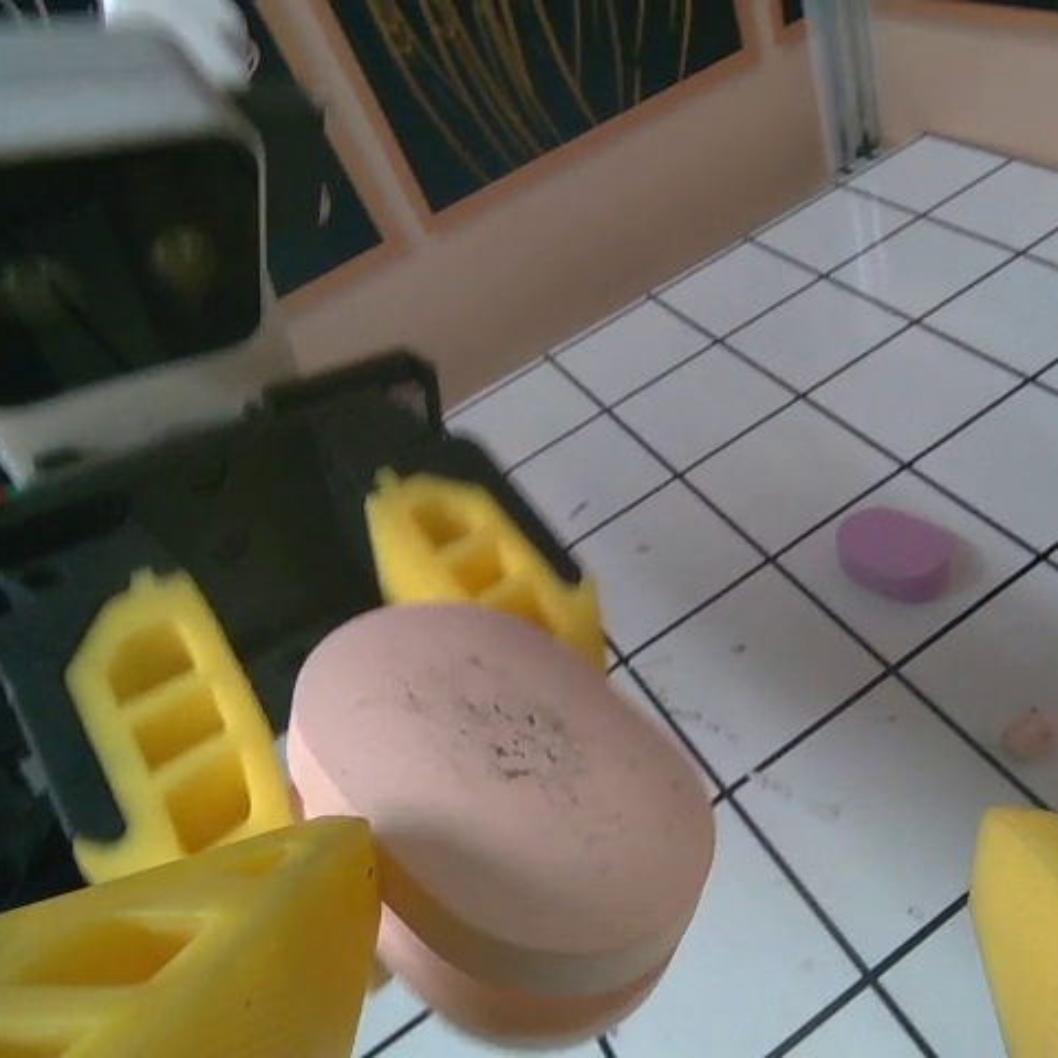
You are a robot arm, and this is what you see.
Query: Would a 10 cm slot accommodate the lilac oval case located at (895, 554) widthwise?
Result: yes
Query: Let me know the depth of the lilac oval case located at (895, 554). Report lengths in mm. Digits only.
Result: 439
